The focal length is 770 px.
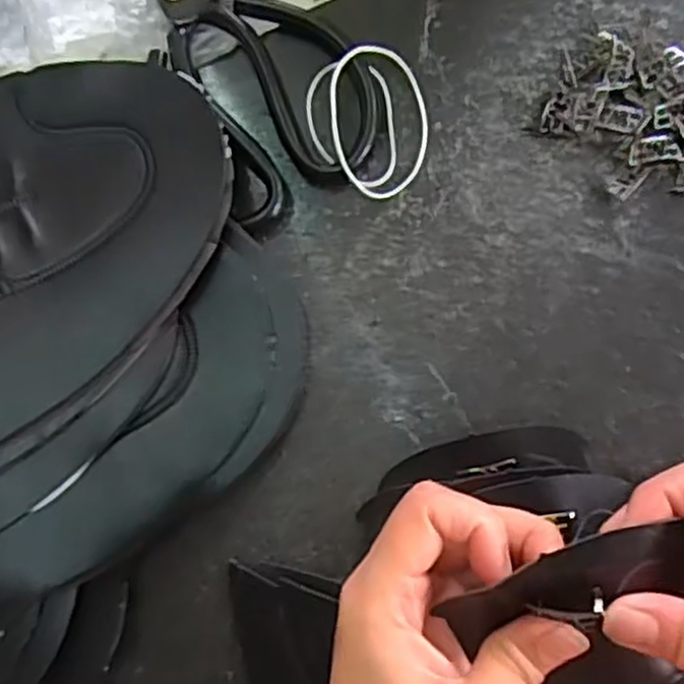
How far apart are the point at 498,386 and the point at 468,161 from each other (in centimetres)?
10.1

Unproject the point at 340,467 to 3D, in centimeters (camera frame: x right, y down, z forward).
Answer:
(0.0, 5.4, 33.1)

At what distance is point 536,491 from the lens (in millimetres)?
309

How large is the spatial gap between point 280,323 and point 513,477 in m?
0.118

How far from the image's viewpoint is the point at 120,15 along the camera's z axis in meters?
0.353

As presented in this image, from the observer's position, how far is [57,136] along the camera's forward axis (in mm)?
337

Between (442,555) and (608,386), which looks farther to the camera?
(608,386)

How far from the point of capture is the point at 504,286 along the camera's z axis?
1.088ft

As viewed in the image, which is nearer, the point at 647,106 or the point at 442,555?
the point at 442,555

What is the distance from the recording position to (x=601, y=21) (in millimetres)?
338

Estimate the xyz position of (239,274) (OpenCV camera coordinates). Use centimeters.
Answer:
(-4.3, -2.8, 32.5)

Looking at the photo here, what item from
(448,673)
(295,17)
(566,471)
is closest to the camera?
(448,673)

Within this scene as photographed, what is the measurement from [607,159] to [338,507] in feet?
0.625

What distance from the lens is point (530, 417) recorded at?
1.065 ft

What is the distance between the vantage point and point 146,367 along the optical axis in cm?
31.8

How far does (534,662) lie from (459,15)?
0.270 meters

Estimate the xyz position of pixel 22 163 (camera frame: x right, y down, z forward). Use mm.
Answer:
(-138, -77, 334)

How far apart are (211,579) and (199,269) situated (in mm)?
133

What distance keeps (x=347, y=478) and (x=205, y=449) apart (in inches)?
2.42

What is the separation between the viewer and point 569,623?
0.229 metres

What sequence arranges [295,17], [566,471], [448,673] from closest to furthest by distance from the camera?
[448,673]
[566,471]
[295,17]

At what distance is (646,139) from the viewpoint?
32.7cm

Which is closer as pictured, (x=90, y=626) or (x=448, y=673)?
(x=448, y=673)
